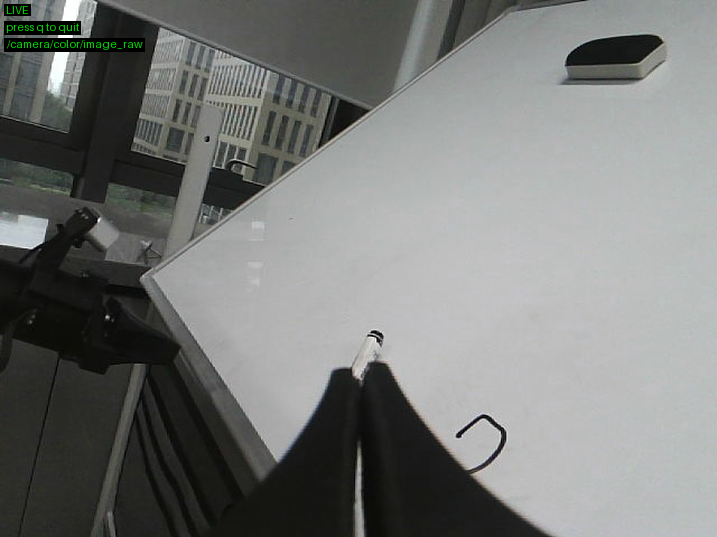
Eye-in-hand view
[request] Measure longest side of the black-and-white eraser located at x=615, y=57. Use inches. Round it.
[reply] 5 inches
